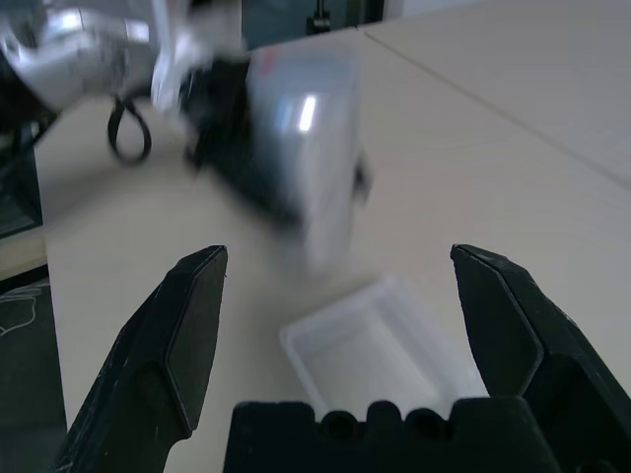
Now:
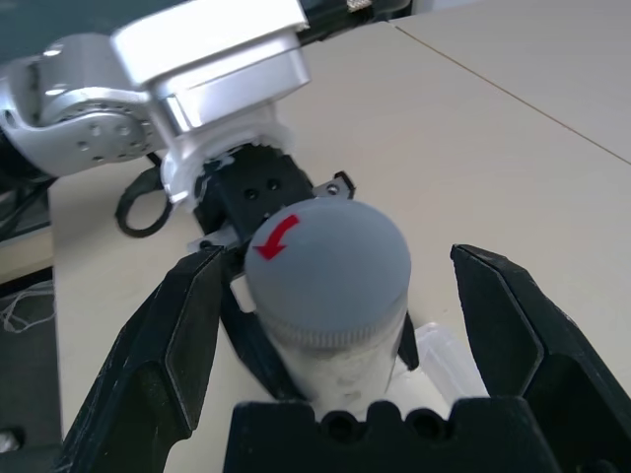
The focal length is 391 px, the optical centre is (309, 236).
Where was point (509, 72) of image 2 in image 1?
[466, 72]
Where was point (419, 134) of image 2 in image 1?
[384, 125]
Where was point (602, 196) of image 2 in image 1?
[543, 174]
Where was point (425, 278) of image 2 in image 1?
[387, 244]
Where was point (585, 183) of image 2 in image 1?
[529, 164]
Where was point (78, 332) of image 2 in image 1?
[71, 295]
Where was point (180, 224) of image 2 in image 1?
[165, 203]
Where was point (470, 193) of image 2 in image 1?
[429, 173]
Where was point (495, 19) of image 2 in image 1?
[456, 26]
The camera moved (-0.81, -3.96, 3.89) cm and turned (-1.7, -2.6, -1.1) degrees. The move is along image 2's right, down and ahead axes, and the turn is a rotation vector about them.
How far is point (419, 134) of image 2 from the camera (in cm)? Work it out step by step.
Match in image 1: (384, 125)
Lens distortion: small
Without the rotation = (384, 125) rotated by (1.7, 2.6, 1.1) degrees = (406, 113)
Shift in y = 113 - 134 = -21 px
Pixels from centre = 113 - 236 = -123 px
Depth = (focal length * move down - pixels from centre * move ahead) / shift = (391 * (-3.96) - (-123) * 3.89) / (-21) = (-1548.36 - (-478.47)) / (-21) = -1069.89 / (-21) = 50.9 cm
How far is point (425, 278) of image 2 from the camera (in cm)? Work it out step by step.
Match in image 1: (387, 244)
Lens distortion: small
Without the rotation = (387, 244) rotated by (1.7, 2.6, 1.1) degrees = (406, 234)
Shift in y = 234 - 278 = -44 px
Pixels from centre = 234 - 236 = -2 px
Depth = (focal length * move down - pixels from centre * move ahead) / shift = (391 * (-3.96) - (-2) * 3.89) / (-44) = (-1548.36 - (-7.78)) / (-44) = -1540.58 / (-44) = 35.0 cm
